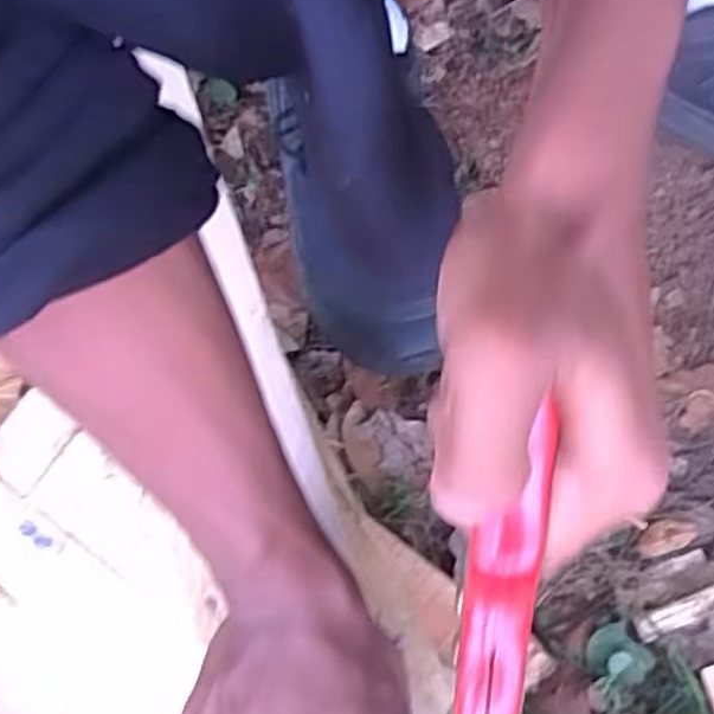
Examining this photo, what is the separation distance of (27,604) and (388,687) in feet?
0.77

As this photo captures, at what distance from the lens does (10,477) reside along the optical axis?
19.03 inches

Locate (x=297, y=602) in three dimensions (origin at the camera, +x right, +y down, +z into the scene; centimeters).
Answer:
(-2.2, 9.9, 32.9)

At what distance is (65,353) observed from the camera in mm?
267

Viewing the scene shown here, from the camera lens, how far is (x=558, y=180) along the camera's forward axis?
207 mm

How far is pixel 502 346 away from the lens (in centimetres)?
17.6

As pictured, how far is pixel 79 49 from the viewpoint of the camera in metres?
0.24

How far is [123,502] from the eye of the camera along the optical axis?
0.47 metres

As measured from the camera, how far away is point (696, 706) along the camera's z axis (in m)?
0.42

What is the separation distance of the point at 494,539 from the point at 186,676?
1.003 ft

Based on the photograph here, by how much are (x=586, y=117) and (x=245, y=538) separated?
0.19 m

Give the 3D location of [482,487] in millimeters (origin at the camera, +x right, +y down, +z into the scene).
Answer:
(29, 30, 180)

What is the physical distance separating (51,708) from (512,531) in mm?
349

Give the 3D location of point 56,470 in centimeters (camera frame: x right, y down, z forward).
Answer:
(-16.2, 6.5, 48.2)

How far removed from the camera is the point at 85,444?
482 millimetres

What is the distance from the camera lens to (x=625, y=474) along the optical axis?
0.19m
